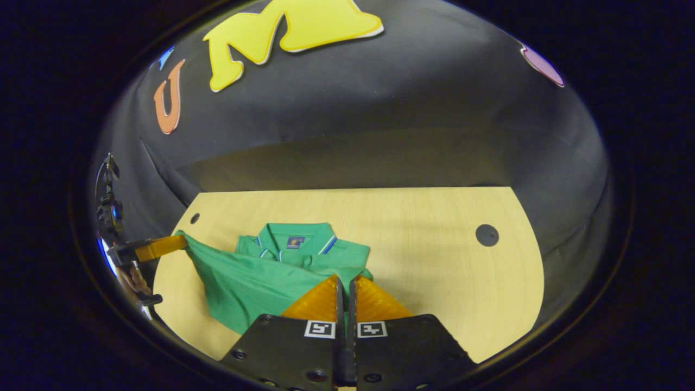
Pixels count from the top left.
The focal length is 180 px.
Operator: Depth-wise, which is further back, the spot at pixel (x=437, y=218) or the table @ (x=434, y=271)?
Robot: the spot at pixel (x=437, y=218)
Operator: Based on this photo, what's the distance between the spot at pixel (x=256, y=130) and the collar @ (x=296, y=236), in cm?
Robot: 24 centimeters
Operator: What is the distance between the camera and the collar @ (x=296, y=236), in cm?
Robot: 33 centimeters
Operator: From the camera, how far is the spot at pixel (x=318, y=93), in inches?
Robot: 8 inches
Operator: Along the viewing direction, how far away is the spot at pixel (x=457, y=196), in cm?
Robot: 33 centimeters
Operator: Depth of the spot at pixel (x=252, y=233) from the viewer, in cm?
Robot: 35 centimeters
